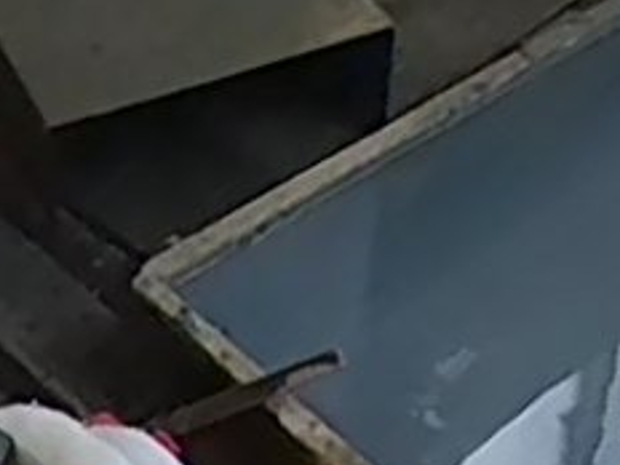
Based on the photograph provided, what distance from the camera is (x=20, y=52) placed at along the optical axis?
832 millimetres

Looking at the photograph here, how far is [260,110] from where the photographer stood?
870 millimetres

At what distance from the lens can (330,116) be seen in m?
0.890

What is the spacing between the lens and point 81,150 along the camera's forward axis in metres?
0.824

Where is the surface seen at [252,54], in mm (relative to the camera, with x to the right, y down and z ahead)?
(-32, -97, 854)

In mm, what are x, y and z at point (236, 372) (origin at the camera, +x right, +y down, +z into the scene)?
(-33, 62, 688)

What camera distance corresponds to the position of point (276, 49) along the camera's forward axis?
86.1 centimetres

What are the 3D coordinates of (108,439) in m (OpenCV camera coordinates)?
(-0.059, 0.061, 0.454)

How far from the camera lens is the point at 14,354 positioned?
0.741m

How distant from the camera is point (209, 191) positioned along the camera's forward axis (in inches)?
34.80

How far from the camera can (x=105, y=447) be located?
451 millimetres

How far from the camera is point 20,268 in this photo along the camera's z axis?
0.832 meters
